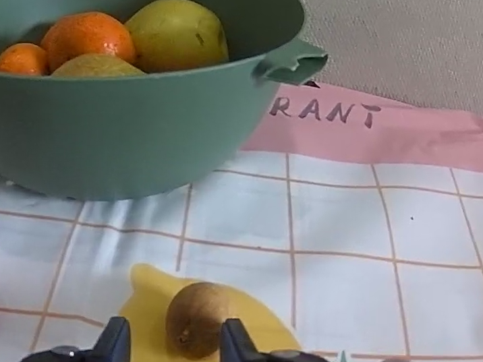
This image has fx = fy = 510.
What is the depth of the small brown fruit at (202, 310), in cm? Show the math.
Real size ~ 2.8 cm
Edges: (179, 353), (217, 284)
Apparent size = sqrt((217 - 179)**2 + (353 - 284)**2) = 79 px
Depth = focal length * real size / apparent size = 510 * 2.8 / 79 = 18.1 cm
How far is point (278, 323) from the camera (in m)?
0.193
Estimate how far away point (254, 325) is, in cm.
19.1
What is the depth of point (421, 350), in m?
0.184
